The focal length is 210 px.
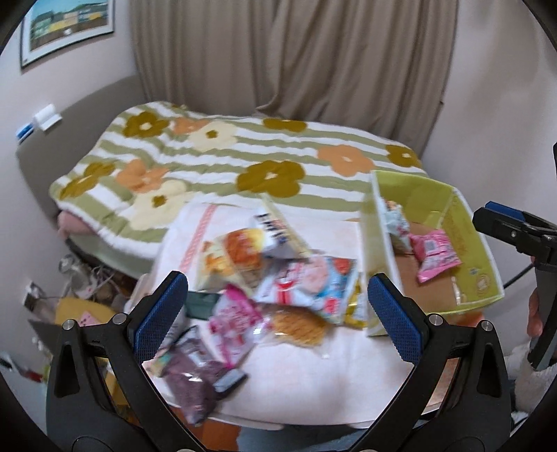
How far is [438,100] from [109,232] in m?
1.874

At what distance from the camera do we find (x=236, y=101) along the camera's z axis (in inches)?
53.76

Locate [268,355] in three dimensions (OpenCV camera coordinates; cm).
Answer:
(-1.6, 21.7, 27.4)

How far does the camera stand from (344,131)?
46.61 inches

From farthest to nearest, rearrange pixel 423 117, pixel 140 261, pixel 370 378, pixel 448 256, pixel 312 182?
pixel 423 117 > pixel 312 182 > pixel 140 261 > pixel 448 256 > pixel 370 378

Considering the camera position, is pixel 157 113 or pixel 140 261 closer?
pixel 140 261

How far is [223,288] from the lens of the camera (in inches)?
13.58

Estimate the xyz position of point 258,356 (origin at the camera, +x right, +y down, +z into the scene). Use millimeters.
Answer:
(-31, 220, 272)

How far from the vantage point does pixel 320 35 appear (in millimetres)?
923

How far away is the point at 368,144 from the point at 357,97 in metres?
0.371

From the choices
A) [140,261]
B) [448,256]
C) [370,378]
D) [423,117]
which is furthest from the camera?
[423,117]

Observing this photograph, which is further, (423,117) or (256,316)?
(423,117)

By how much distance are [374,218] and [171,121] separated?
128.6 centimetres

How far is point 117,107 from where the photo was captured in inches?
38.58

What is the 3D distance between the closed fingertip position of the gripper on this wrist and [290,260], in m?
0.180

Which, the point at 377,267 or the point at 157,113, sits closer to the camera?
the point at 377,267

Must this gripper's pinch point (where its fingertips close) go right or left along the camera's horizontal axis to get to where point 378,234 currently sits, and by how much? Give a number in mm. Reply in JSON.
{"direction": "right", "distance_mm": 163}

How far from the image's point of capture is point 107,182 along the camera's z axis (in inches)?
25.93

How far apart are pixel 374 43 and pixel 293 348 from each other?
1491 mm

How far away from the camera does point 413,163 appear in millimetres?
1022

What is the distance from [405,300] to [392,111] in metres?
1.534

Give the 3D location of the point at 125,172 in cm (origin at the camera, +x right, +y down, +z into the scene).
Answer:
(-66.9, -17.8, 75.3)

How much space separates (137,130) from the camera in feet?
3.200

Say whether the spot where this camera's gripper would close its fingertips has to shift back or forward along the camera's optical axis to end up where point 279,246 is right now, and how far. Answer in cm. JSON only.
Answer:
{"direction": "forward", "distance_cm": 14.7}

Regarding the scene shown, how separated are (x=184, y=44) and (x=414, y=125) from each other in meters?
1.720

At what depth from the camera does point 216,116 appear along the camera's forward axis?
132.2 cm

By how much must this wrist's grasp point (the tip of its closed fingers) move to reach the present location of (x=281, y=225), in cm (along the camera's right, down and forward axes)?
(0.4, -1.7, 16.9)
